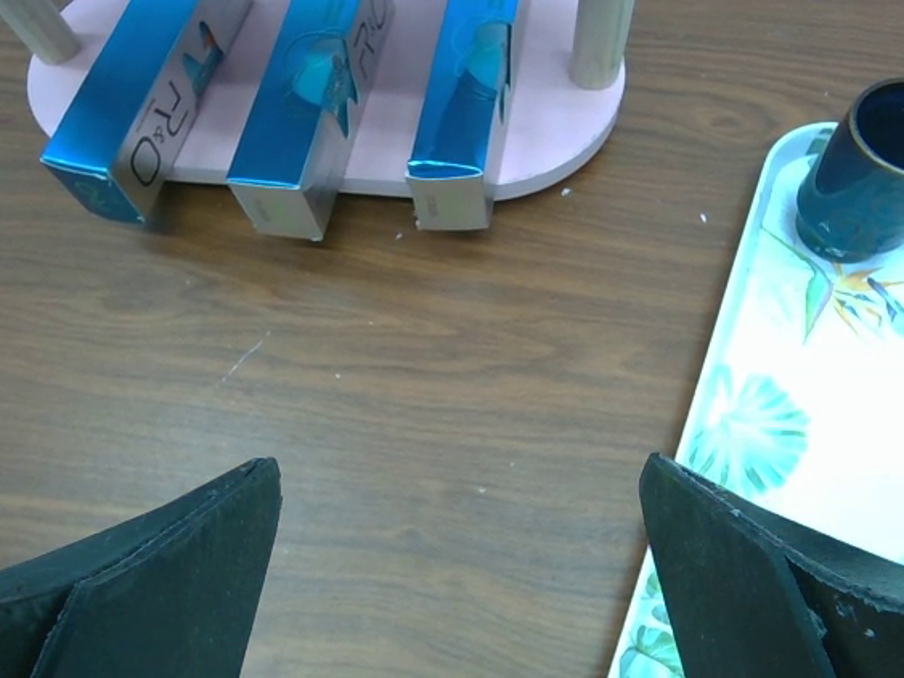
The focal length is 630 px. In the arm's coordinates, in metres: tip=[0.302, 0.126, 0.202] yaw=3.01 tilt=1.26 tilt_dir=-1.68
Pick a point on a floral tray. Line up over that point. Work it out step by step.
Floral tray: pixel (824, 416)
Going straight down, the gripper lands at: (488, 569)
Gap right in the image: about 0.180 m
Gap up in the image: about 0.076 m
Image right, in the arm's axes = (cos(yaw), sin(yaw)) = (cos(3.01), sin(3.01)) = (-0.991, 0.131)
Image up, in the arm's axes = (-sin(yaw), cos(yaw)) = (-0.131, -0.991)
Move = gap right * image right + gap up * image up = 0.180 * (-0.991, 0.131) + 0.076 * (-0.131, -0.991) = (-0.188, -0.052) m
Goal = tip + move = (0.302, 0.126) + (-0.188, -0.052) = (0.114, 0.074) m
Length of the move = sqrt((-0.188)^2 + (-0.052)^2) = 0.195 m
Already lined up (within 0.02 m)? 0.195 >= 0.02, so no
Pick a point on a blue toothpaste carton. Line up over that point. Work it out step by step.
Blue toothpaste carton: pixel (114, 148)
Going straight down, the gripper lands at: (488, 569)
Gap right in the image: about -0.194 m
Gap up in the image: about 0.207 m
Image right, in the arm's axes = (cos(yaw), sin(yaw)) = (cos(3.01), sin(3.01)) = (-0.991, 0.131)
Image up, in the arm's axes = (-sin(yaw), cos(yaw)) = (-0.131, -0.991)
Move = gap right * image right + gap up * image up = -0.194 * (-0.991, 0.131) + 0.207 * (-0.131, -0.991) = (0.165, -0.231) m
Goal = tip + move = (0.302, 0.126) + (0.165, -0.231) = (0.467, -0.105) m
Length of the move = sqrt(0.165^2 + (-0.231)^2) = 0.284 m
Already lined up (within 0.02 m)? 0.284 >= 0.02, so no
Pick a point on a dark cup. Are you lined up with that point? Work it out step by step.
Dark cup: pixel (888, 169)
Going straight down, the gripper lands at: (488, 569)
Gap right in the image: about 0.193 m
Gap up in the image: about 0.169 m
Image right, in the arm's axes = (cos(yaw), sin(yaw)) = (cos(3.01), sin(3.01)) = (-0.991, 0.131)
Image up, in the arm's axes = (-sin(yaw), cos(yaw)) = (-0.131, -0.991)
Move = gap right * image right + gap up * image up = 0.193 * (-0.991, 0.131) + 0.169 * (-0.131, -0.991) = (-0.213, -0.142) m
Goal = tip + move = (0.302, 0.126) + (-0.213, -0.142) = (0.089, -0.016) m
Length of the move = sqrt((-0.213)^2 + (-0.142)^2) = 0.256 m
Lined up (within 0.02 m)? 0.256 >= 0.02, so no
